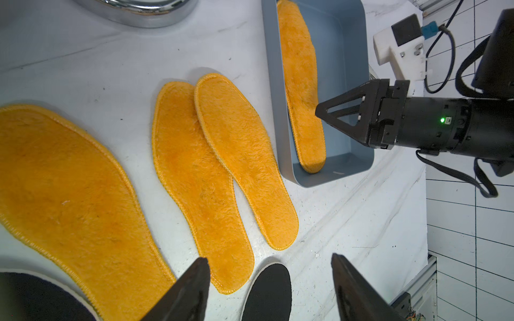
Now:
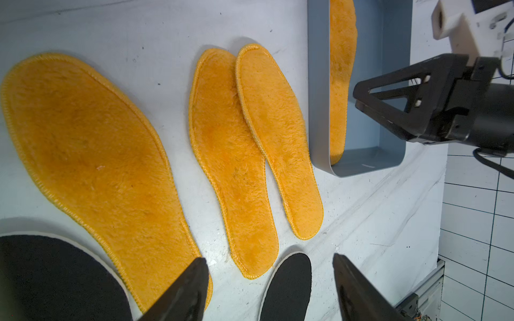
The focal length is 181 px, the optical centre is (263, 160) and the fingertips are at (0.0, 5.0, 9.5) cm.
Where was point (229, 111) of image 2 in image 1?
[192, 137]
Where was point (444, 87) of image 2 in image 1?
[374, 104]
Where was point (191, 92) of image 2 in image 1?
[153, 124]
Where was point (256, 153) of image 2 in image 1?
[222, 172]
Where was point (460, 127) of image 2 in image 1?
[390, 134]
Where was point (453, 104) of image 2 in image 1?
[382, 117]
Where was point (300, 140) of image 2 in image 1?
[267, 155]
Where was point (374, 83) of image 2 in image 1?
[329, 104]
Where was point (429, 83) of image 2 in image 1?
[365, 102]
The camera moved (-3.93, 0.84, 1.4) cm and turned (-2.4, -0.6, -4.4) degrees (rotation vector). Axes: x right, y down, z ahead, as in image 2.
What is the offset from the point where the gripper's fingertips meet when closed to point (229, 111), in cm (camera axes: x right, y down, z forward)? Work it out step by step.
Match in image 1: (192, 137)
Lens distortion: small
Corrected for the turn = (192, 137) rotated by (2.4, 0.6, 4.4) degrees = (196, 124)
Disparity in x = 196 − 229 = -33 px
Pixels from centre = 196 − 263 = -67 px
Depth = (focal length × move right − pixels from centre × move ahead) ÷ disparity = (181 × (-3.93) − (-67) × 1.4) ÷ (-33) = (-711.33 − (-93.8)) ÷ (-33) = -617.53 ÷ (-33) = 18.7 cm
Right of the camera ≈ -3.5 cm
Down from the camera ≈ -4.8 cm
Offset = (right, down, depth) − fingertips = (-3.5, -4.8, 18.7) − (0.0, 5.0, 9.5) = (-3.5, -9.8, 9.2) cm
Between the fingers? no
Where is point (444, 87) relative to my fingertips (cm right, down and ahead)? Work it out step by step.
Match in image 1: (374, 104)
Lens distortion: small
Corrected for the turn = (374, 104) rotated by (2.4, 0.6, 4.4) degrees = (382, 104)
Disparity in x = 382 − 444 = -62 px
Pixels from centre = 382 − 263 = 119 px
Depth = (focal length × move right − pixels from centre × move ahead) ÷ disparity = (181 × (-3.93) − 119 × 1.4) ÷ (-62) = (-711.33 − 166.6) ÷ (-62) = -877.93 ÷ (-62) = 14.2 cm
Right of the camera ≈ 14.2 cm
Down from the camera ≈ -5.5 cm
Offset = (right, down, depth) − fingertips = (14.2, -5.5, 14.2) − (0.0, 5.0, 9.5) = (14.2, -10.5, 4.7) cm
Between the fingers? no
